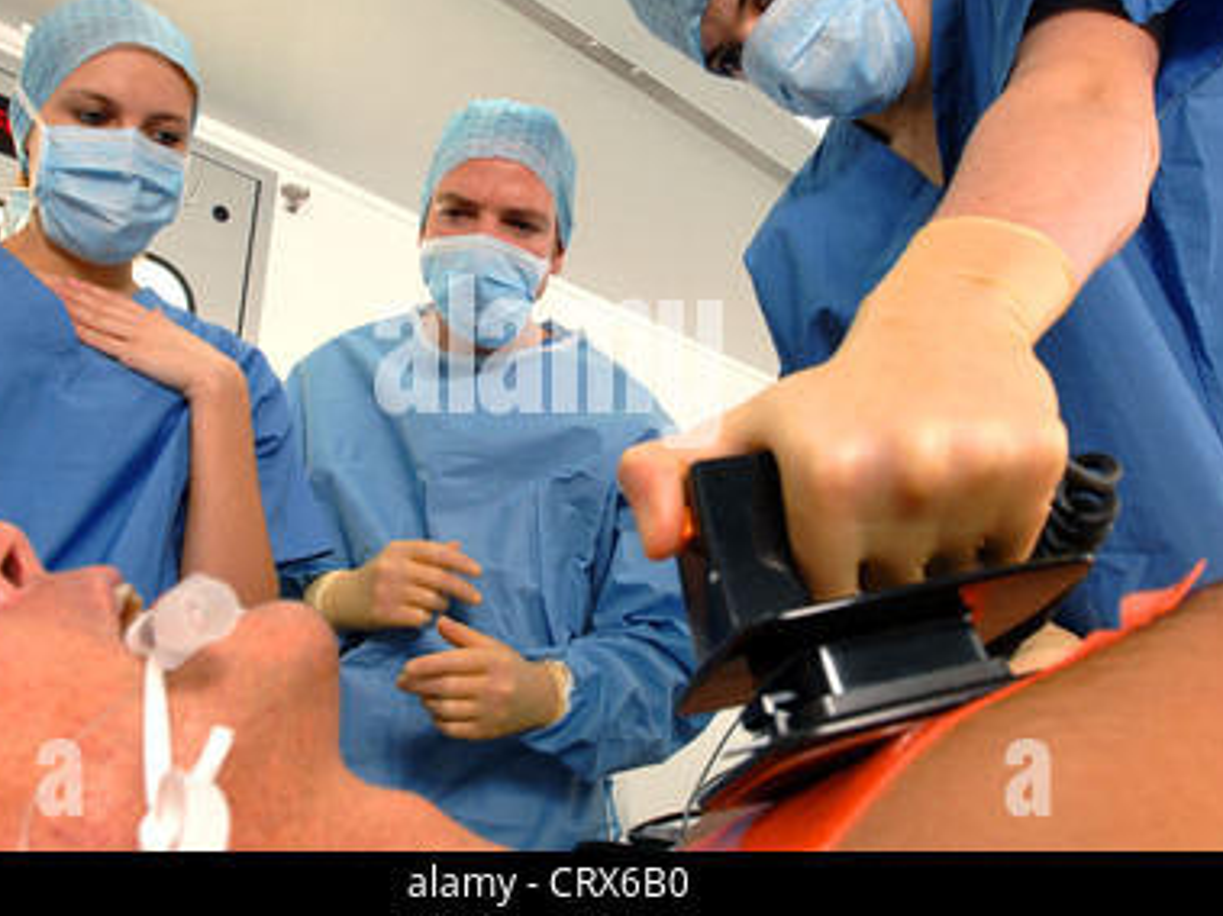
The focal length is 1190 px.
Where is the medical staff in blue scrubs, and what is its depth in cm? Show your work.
Position in the image: (488, 514)
Edges: (456, 114), (521, 843)
Size in the image = sqrt((521 - 456)^2 + (843 - 114)^2) = 732 px
Real size ≈ 73.2 cm
Depth = focal length * real size / size in the image = 1190 * 73.2 / 732 = 119.0 cm
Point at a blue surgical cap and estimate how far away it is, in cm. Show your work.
Position in the image: (85, 43)
Edges: (11, 101), (162, 17)
Size in the image = sqrt((162 - 11)^2 + (101 - 17)^2) = 173 px
Real size ≈ 16.8 cm
Depth = focal length * real size / size in the image = 1190 * 16.8 / 173 = 115.6 cm
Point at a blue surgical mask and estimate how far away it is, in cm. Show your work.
Position in the image: (830, 43)
Edges: (756, 24), (914, 66)
Size in the image = sqrt((914 - 756)^2 + (66 - 24)^2) = 163 px
Real size ≈ 13.6 cm
Depth = focal length * real size / size in the image = 1190 * 13.6 / 163 = 99.3 cm
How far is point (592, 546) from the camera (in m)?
1.196
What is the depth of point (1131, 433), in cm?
71.9
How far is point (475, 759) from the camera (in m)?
1.067
